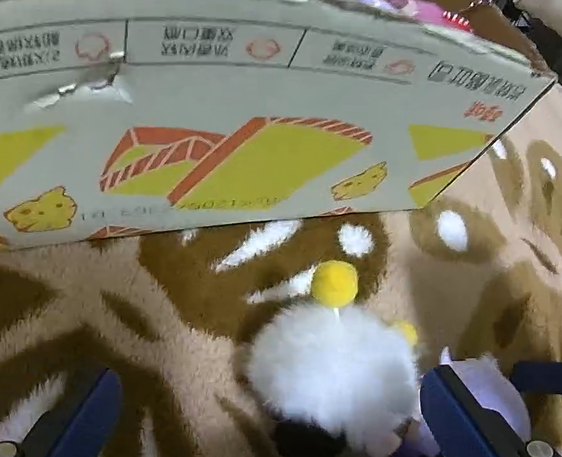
(1) Where in the image can you see the box?
Solution: (182, 113)
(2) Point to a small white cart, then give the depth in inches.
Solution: There isn't a small white cart in this view.
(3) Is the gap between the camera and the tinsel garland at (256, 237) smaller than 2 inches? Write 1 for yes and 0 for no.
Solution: There isn't a tinsel garland in this view.
